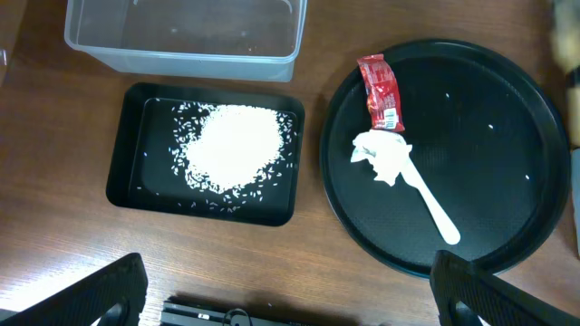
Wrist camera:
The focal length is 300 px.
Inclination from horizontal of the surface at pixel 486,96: 1 deg
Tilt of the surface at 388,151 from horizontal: 19 deg
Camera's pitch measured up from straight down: 9 deg
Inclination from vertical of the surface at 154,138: 89 deg
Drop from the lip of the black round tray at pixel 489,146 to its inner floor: 1.6 cm
